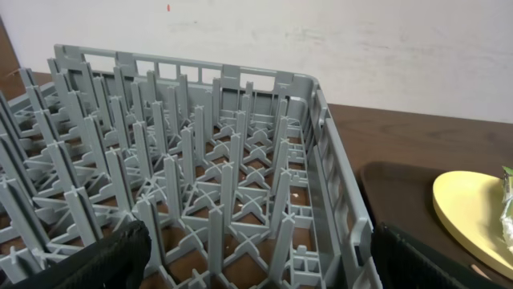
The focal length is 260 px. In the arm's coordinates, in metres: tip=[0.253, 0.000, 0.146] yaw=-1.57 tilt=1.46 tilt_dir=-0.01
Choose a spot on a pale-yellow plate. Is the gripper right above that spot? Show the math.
Pale-yellow plate: at (467, 191)
Spot straight below the gripper: below the picture
Gap right in the picture ~ 0.319 m
Gap up in the picture ~ 0.216 m
Picture right, in the arm's axes = (cos(yaw), sin(yaw)) = (cos(-1.57), sin(-1.57)) = (0.001, -1.000)
Picture up, in the arm's axes = (-sin(yaw), cos(yaw)) = (1.000, 0.001)
Move = gap right * picture right + gap up * picture up = 0.319 * (0.001, -1.000) + 0.216 * (1.000, 0.001) = (0.216, -0.319) m
New position = tip + move = (0.253, 0.000) + (0.216, -0.319) = (0.469, -0.319) m
Distance to move = sqrt(0.216**2 + (-0.319)**2) = 0.385 m
Lined up (within 0.02 m)? 0.385 >= 0.02, so no
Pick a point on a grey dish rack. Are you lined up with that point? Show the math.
Grey dish rack: at (207, 172)
Spot straight below the gripper: below the picture
Gap right in the picture ~ -0.051 m
Gap up in the picture ~ 0.202 m
Picture right, in the arm's axes = (cos(yaw), sin(yaw)) = (cos(-1.57), sin(-1.57)) = (0.001, -1.000)
Picture up, in the arm's axes = (-sin(yaw), cos(yaw)) = (1.000, 0.001)
Move = gap right * picture right + gap up * picture up = -0.051 * (0.001, -1.000) + 0.202 * (1.000, 0.001) = (0.202, 0.051) m
New position = tip + move = (0.253, 0.000) + (0.202, 0.051) = (0.455, 0.051) m
Distance to move = sqrt(0.202**2 + 0.051**2) = 0.208 m
Lined up (within 0.02 m)? 0.208 >= 0.02, so no
